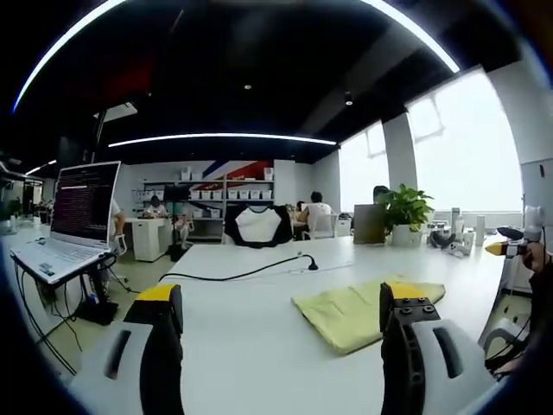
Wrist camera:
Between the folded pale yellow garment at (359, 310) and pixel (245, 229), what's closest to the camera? The folded pale yellow garment at (359, 310)
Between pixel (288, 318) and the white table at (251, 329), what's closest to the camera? The white table at (251, 329)
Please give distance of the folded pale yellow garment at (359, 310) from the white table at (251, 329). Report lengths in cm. ~22.8 centimeters
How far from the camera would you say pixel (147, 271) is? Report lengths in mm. ~2129 millimeters
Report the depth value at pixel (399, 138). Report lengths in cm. ~248.7 centimeters
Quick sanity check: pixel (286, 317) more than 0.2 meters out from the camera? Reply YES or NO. YES
